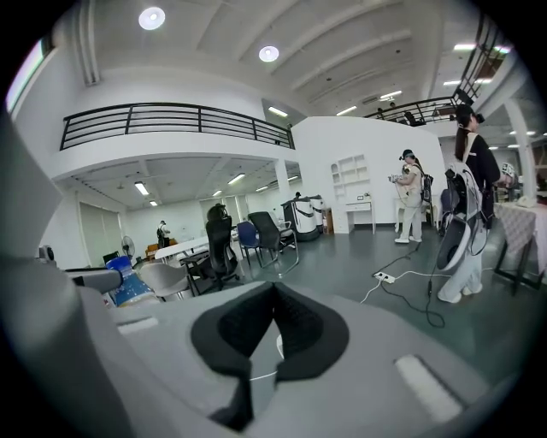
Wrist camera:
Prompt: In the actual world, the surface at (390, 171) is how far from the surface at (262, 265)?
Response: The distance is about 141.4 in.

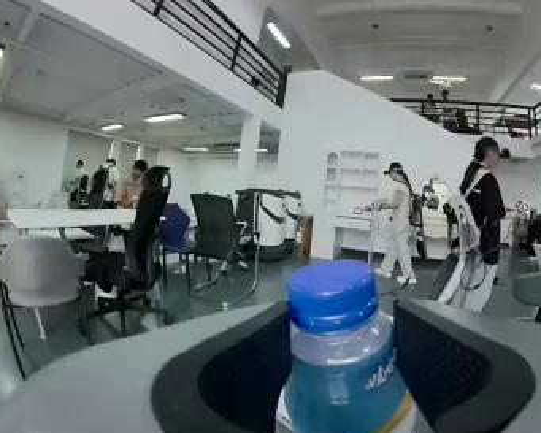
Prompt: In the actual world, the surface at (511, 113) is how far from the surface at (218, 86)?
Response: The distance is about 267.9 in.

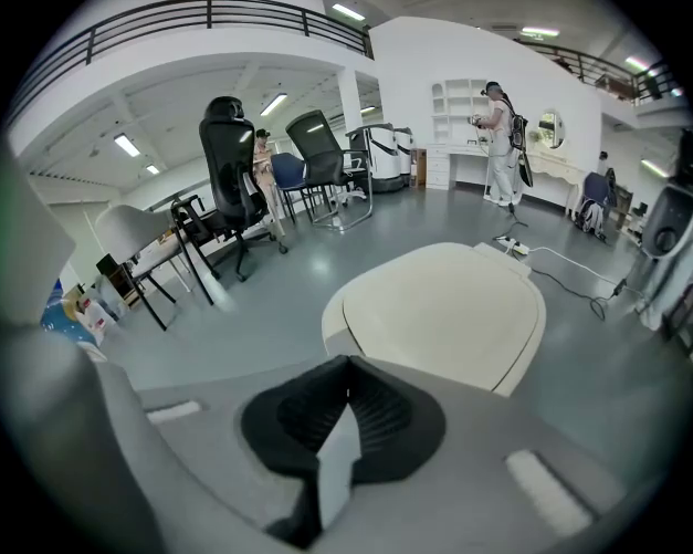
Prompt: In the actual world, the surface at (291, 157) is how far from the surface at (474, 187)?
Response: The distance is about 125.1 in.

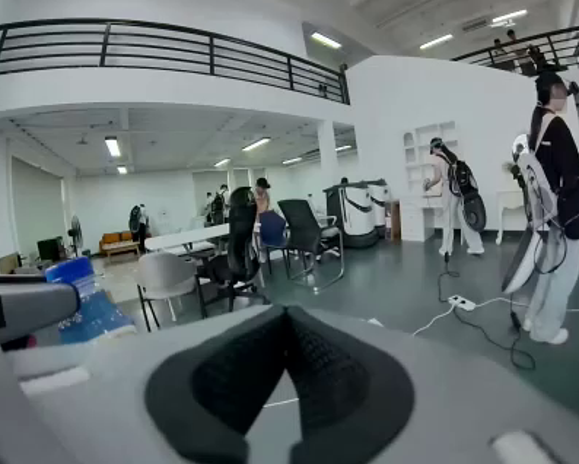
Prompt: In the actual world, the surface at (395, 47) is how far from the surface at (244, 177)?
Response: The distance is about 289.0 in.

